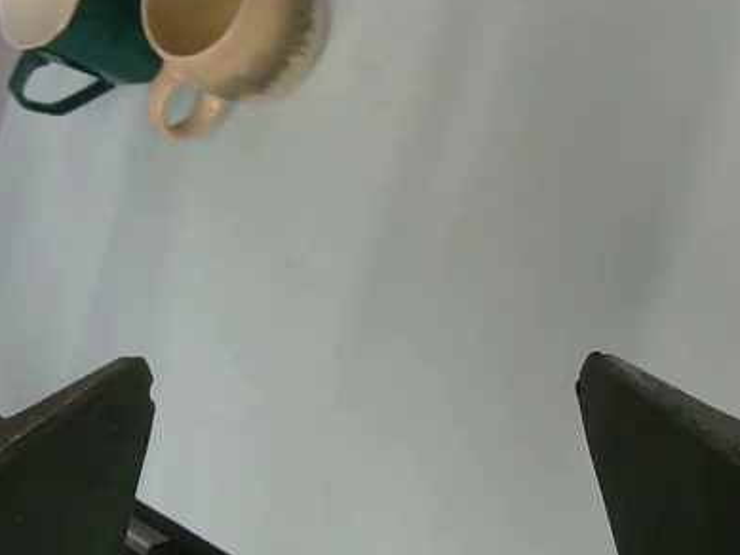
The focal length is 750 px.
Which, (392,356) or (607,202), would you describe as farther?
(392,356)

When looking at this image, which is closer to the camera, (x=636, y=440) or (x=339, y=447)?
(x=636, y=440)

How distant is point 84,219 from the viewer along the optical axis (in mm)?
585

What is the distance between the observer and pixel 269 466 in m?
0.477

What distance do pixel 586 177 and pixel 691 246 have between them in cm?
6.5

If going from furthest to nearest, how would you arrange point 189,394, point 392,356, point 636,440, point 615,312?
point 189,394 > point 392,356 > point 615,312 > point 636,440

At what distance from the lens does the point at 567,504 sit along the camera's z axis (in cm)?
38.7

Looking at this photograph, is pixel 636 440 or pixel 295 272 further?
pixel 295 272

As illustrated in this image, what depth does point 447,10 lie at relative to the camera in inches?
17.83

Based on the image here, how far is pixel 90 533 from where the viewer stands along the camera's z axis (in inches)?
4.56

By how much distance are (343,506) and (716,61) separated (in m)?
0.322

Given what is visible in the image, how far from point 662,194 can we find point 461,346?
0.444 feet

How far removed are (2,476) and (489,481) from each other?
34.8 cm

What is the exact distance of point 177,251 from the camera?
53.5cm

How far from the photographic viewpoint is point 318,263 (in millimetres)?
476

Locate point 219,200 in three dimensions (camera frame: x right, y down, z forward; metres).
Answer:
(-0.105, -0.054, 0.521)

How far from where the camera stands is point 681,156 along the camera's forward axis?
1.246 ft

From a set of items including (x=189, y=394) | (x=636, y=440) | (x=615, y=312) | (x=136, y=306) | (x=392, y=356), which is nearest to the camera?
(x=636, y=440)

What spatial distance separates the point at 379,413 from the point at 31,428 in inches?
13.80

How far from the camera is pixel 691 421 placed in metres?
0.103

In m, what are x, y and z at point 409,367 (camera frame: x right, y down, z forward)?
(0.023, 0.053, 0.439)

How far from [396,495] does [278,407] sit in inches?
3.82

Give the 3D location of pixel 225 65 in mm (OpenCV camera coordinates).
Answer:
(-84, -123, 434)
